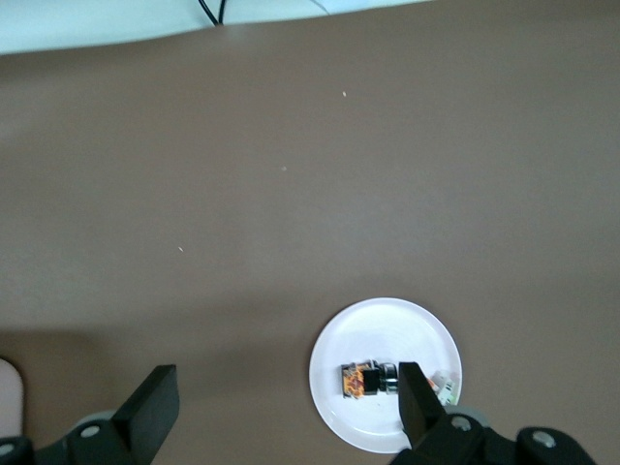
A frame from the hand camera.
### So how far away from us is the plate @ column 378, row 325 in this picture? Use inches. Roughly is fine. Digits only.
19

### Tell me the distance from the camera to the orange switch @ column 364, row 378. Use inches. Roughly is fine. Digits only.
17

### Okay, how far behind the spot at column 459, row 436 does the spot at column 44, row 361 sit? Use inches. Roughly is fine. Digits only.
14

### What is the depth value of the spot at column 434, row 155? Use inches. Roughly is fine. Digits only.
19

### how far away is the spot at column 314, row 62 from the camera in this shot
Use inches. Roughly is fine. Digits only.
20

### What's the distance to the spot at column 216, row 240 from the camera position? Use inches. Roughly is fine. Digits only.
19

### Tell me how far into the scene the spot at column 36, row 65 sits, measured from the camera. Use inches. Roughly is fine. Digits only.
20

